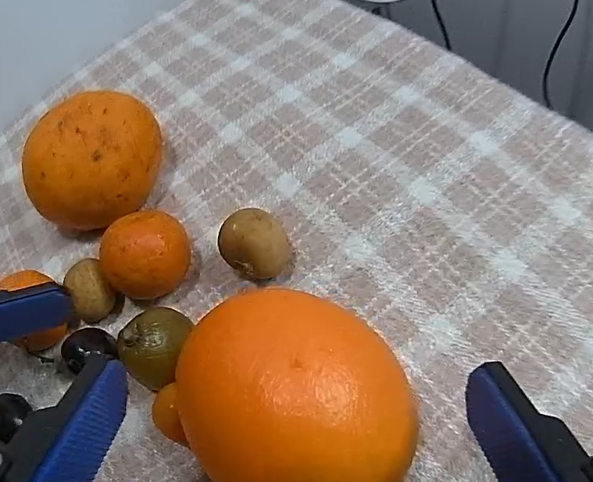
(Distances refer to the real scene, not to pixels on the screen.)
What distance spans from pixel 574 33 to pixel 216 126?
29.3cm

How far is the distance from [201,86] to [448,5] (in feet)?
0.914

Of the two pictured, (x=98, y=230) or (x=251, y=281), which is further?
(x=98, y=230)

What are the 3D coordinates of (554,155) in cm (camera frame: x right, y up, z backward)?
(11.8, 3.9, -19.5)

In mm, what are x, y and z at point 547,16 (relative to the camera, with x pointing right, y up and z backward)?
(205, 183, -323)

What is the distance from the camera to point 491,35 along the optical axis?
1.282ft

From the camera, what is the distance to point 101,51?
32.8cm

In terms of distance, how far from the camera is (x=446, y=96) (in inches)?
8.86

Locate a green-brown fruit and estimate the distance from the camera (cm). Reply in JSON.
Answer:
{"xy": [155, 335], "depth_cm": 16.8}

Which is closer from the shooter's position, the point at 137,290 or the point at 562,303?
the point at 562,303

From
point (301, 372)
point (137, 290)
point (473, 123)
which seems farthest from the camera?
point (473, 123)

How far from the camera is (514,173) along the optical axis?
0.195 meters

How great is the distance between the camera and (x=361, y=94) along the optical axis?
241 millimetres

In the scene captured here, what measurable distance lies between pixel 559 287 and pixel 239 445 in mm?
131

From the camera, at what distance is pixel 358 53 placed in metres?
0.258

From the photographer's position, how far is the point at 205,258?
0.691ft

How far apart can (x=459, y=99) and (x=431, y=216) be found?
7.1cm

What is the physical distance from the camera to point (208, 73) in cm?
27.9

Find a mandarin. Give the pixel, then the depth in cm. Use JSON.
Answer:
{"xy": [144, 255], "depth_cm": 18.4}
